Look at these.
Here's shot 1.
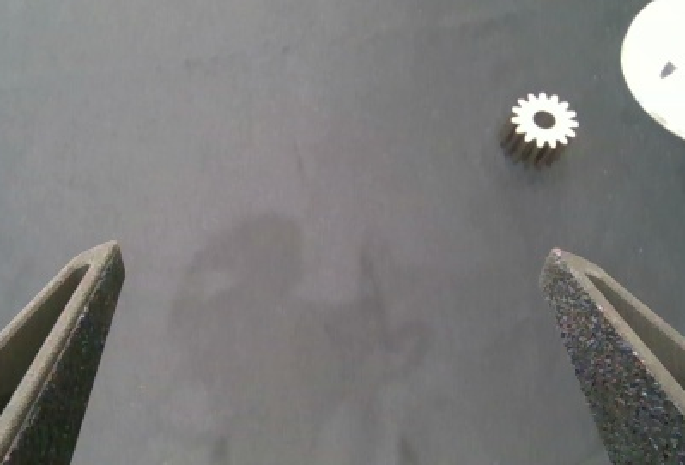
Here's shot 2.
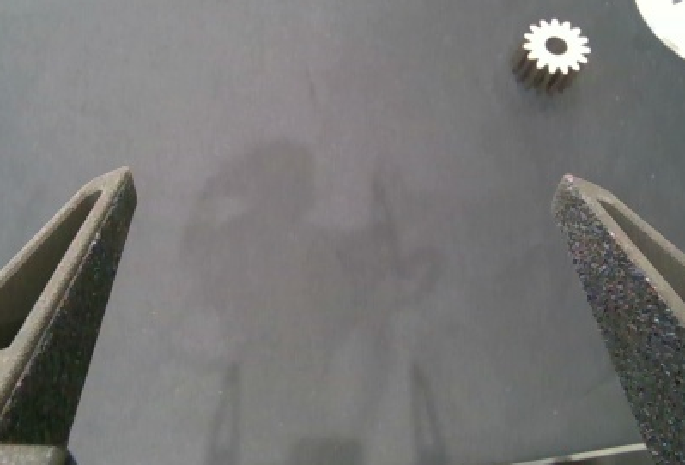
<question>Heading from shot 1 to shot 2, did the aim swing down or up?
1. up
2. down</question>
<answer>2. down</answer>
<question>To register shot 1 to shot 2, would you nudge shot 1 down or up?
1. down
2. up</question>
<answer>2. up</answer>
